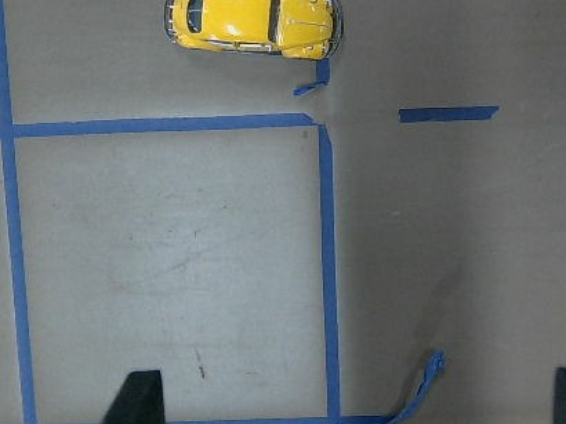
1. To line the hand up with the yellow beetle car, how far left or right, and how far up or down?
83 millimeters left and 117 millimeters up, roughly.
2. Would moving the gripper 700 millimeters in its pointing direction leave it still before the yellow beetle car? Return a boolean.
false
